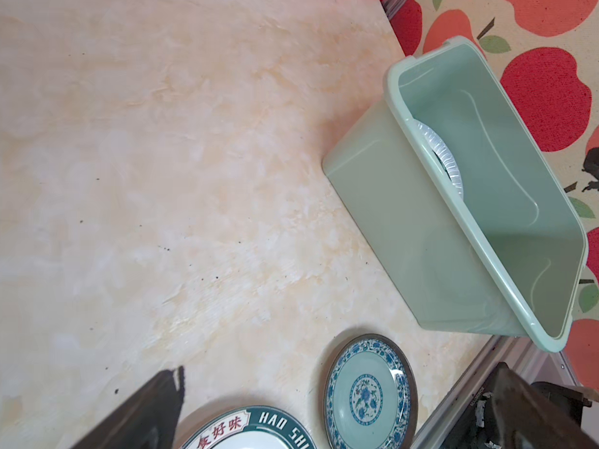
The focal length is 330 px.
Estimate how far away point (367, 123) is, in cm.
39.3
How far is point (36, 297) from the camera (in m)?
0.285
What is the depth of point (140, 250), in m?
0.339
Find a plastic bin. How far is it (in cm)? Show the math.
Pixel: (483, 256)
Edges: (384, 82), (547, 351)
Span in the image = √((547 − 384)² + (351 − 82)²) = 315 px
True span ≈ 32.5 cm
Distance from the camera = focal length × true span ÷ span in the image = 330 × 32.5 ÷ 315 = 34.0 cm
